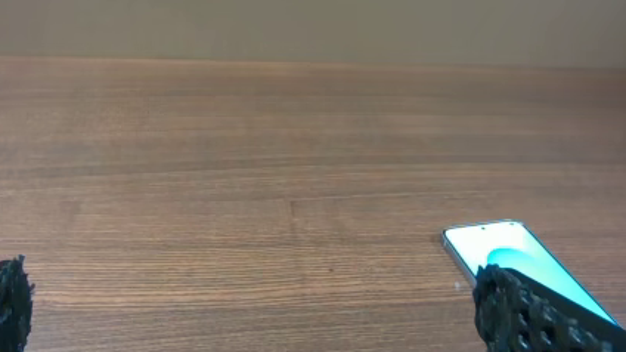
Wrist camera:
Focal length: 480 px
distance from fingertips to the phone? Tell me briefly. 0.316 m.
